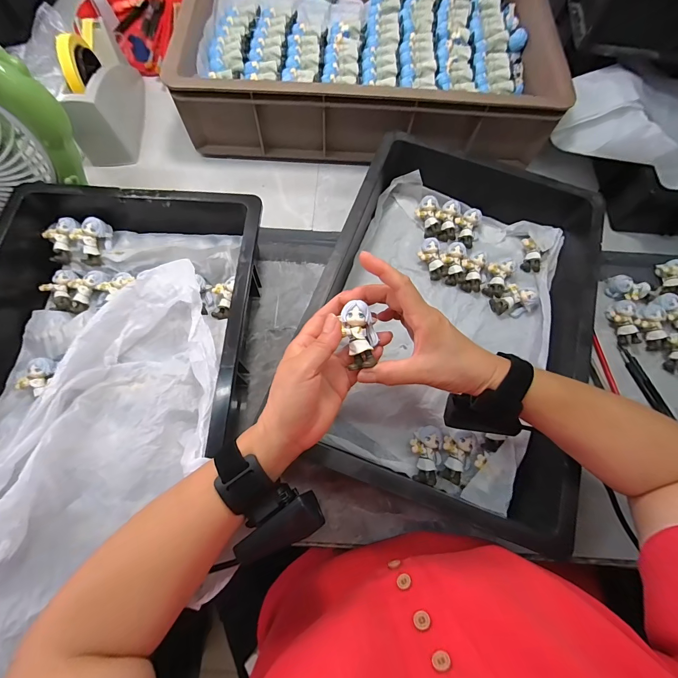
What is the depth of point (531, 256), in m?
0.467
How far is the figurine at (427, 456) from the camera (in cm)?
37.3
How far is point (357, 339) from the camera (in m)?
0.277
